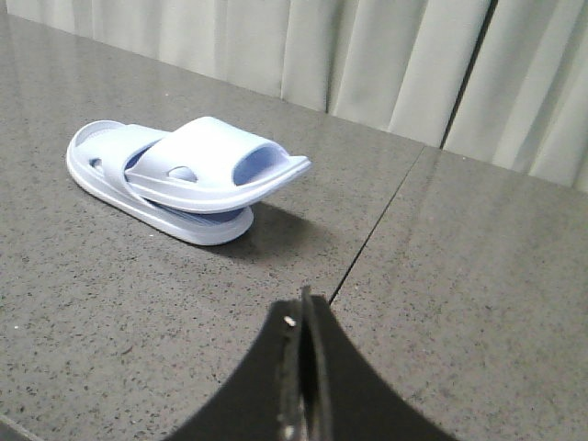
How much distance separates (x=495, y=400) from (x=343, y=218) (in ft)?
0.755

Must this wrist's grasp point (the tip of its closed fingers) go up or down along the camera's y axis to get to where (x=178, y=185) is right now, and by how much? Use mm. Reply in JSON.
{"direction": "up", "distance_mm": 53}

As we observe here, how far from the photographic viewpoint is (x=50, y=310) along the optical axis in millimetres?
327

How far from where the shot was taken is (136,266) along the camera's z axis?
1.244 ft

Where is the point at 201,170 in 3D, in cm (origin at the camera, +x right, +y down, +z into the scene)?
(-7.4, -3.3, 37.6)

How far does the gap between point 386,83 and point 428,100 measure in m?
0.072

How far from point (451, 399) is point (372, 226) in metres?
0.208

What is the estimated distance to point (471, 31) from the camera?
62.4cm

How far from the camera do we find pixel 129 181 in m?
0.422

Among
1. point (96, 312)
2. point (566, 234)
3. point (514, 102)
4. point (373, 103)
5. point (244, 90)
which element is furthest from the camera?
point (244, 90)

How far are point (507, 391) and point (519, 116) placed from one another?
454 mm

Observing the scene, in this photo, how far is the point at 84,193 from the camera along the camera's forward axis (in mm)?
457

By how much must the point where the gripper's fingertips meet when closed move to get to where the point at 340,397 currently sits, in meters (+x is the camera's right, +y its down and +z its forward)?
(0.005, -0.003, -0.045)

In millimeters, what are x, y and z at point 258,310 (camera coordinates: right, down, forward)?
(-26, 79, 357)

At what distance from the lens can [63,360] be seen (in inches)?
11.59

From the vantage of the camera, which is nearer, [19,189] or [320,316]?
[320,316]

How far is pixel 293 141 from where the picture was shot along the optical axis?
645 mm

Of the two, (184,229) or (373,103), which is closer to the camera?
(184,229)

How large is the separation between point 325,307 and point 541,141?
671 mm

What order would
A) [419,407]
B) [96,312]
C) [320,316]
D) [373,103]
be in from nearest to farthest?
[320,316] < [419,407] < [96,312] < [373,103]

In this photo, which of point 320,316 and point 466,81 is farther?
point 466,81

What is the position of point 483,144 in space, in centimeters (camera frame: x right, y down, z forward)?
(29.1, -9.9, 68.9)

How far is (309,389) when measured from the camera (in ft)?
0.299

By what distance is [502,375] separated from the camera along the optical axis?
1.120ft

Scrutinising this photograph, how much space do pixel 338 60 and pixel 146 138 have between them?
0.392 meters

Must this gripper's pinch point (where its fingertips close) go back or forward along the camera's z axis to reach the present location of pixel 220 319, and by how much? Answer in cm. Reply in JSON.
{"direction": "forward", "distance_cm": 22.8}

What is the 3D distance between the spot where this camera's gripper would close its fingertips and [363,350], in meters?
0.240
